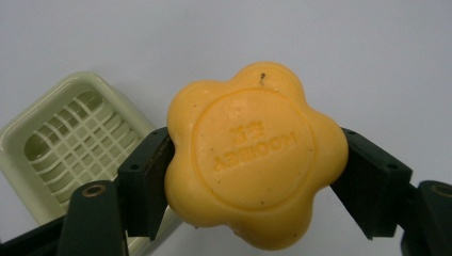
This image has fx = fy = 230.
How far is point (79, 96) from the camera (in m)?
0.17
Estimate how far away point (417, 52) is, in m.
0.19
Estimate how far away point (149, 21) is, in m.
0.21
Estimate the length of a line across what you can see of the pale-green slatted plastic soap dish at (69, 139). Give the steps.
Actual size ≈ 8.7 cm
Edge pixels: (14, 188), (125, 99)
Apparent size = √((125 - 14)² + (188 - 99)²) = 142 px
